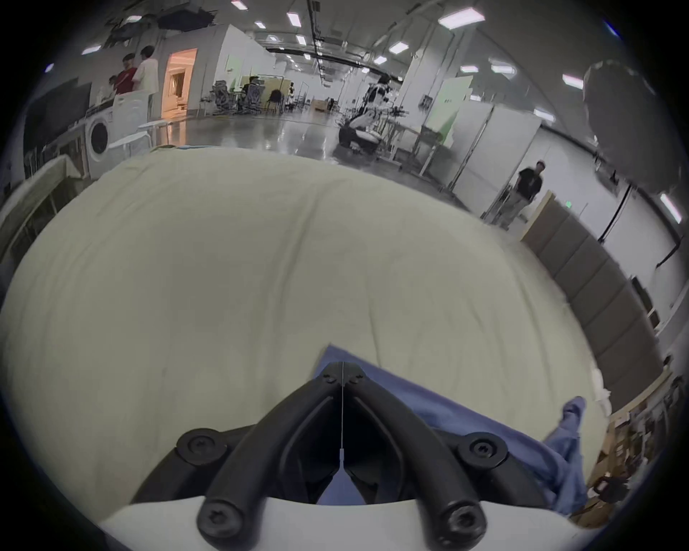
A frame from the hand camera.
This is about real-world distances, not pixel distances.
From point (x=350, y=290) to point (x=289, y=349) it is 0.108 metres.
The distance from point (x=489, y=418) to point (x=229, y=262) is 0.376 metres.
The straight-line distance between point (x=470, y=166) and point (x=284, y=282) is 3.504 metres.
Measured from the camera, point (x=202, y=351) is 0.148 metres away.
Seen from the camera, point (x=229, y=262) lies at a depth of 0.227 metres.
